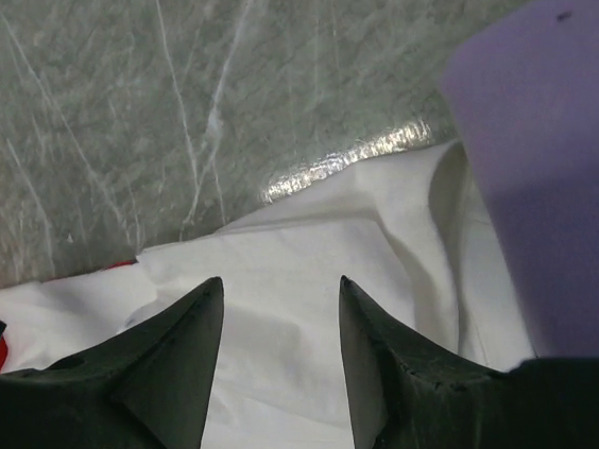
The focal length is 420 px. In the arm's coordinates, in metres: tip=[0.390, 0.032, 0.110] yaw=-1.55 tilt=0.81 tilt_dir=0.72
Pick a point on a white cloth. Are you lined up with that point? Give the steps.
White cloth: pixel (399, 223)
Where the gripper would land if lowered straight down: (368, 239)
Gap right in the picture ≈ 0.015 m
Gap up in the picture ≈ 0.010 m
Picture right, in the arm's axes = (cos(yaw), sin(yaw)) = (cos(-1.55), sin(-1.55)) = (0.021, -1.000)
Picture up, in the arm's axes = (-sin(yaw), cos(yaw)) = (1.000, 0.021)
Move = gap right × picture right + gap up × picture up = 0.015 × (0.021, -1.000) + 0.010 × (1.000, 0.021) = (0.010, -0.015) m
Goal = tip + move = (0.390, 0.032) + (0.010, -0.015) = (0.400, 0.017) m
Length of the move = √(0.010² + (-0.015)²) = 0.018 m
Lined up (within 0.02 m)? 0.018 < 0.02, so yes
